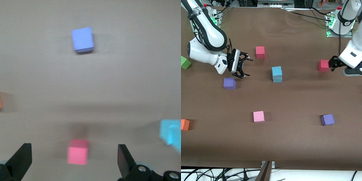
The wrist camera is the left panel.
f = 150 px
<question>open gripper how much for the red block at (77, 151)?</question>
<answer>Close to 6.7 centimeters.</answer>
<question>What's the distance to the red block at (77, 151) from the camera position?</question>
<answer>Roughly 47.7 centimeters from the viewpoint.</answer>
